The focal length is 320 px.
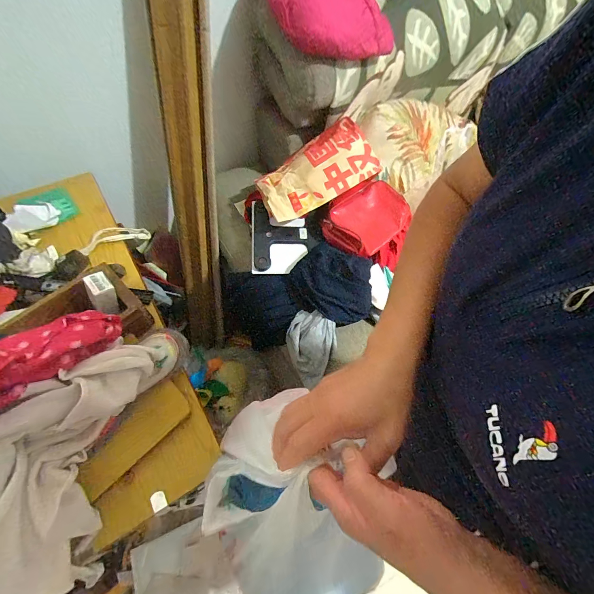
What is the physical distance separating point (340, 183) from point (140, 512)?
80.1cm

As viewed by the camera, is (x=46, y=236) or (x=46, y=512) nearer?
(x=46, y=512)

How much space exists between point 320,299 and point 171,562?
2.056 ft

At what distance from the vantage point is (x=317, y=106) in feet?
2.725

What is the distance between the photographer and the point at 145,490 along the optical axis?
45.7cm

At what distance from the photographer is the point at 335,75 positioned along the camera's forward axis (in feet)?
2.539

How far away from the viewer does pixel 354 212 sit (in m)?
0.902

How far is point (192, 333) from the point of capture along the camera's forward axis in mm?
1227

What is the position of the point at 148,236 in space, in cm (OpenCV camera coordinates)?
(-34.9, -14.2, 74.3)

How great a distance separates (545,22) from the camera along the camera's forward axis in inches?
43.28

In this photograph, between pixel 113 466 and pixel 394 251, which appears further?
pixel 394 251

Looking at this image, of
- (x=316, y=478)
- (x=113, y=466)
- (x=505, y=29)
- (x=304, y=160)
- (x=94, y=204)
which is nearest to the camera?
(x=316, y=478)

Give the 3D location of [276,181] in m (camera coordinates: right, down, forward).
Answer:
(-0.057, -0.323, 0.888)

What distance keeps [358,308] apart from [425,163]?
0.616 m

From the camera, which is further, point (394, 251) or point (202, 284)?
point (202, 284)

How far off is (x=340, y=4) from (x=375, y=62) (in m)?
0.153

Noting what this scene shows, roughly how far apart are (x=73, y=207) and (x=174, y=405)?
55.8 centimetres

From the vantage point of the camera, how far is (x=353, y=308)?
2.574 ft

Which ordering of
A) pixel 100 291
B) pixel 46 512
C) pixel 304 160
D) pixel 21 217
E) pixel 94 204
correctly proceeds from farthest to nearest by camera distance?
pixel 304 160, pixel 94 204, pixel 21 217, pixel 100 291, pixel 46 512

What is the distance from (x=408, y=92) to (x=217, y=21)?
0.576m

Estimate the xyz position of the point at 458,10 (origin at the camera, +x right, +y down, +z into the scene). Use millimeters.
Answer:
(441, -784, 866)

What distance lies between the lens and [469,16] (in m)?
0.888

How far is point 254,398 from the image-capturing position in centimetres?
111.1
